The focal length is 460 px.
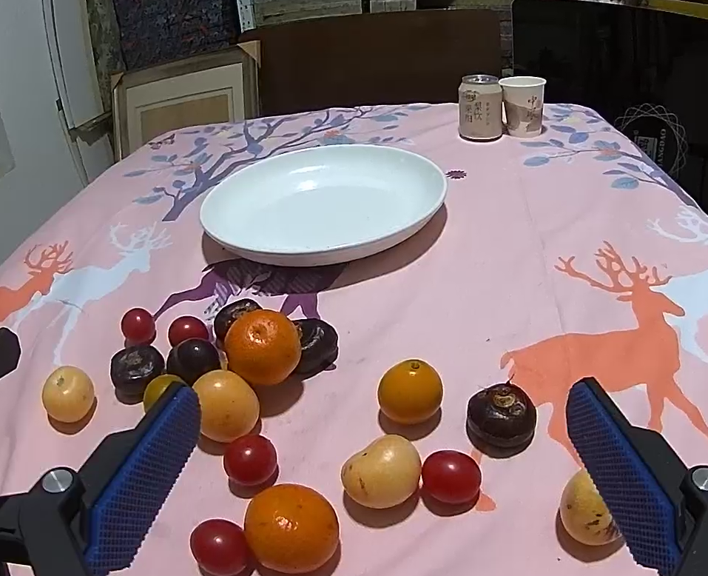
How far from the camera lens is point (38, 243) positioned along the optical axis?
0.498 metres

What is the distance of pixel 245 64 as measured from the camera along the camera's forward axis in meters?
1.414

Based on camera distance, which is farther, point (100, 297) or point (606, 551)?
point (100, 297)

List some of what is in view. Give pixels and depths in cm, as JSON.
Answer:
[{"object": "orange", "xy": [291, 527], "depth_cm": 18.3}]

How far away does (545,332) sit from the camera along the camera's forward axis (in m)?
0.307

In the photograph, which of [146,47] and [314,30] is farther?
[146,47]

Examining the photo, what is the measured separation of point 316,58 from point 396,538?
151.1cm

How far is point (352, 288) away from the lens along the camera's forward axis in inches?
14.96

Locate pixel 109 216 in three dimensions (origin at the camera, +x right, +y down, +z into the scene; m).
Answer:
(-0.333, -0.090, 0.549)

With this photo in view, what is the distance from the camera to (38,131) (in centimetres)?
127.7

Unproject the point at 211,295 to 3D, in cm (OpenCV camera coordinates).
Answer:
(-12.8, 0.7, 39.7)

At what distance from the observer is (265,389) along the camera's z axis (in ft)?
0.989

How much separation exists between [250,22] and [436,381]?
1.582 meters

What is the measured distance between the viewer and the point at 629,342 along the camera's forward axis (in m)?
0.283

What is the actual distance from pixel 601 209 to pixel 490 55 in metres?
1.126

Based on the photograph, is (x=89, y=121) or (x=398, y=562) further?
(x=89, y=121)

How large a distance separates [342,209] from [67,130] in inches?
59.46

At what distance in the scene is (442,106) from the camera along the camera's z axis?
762 mm
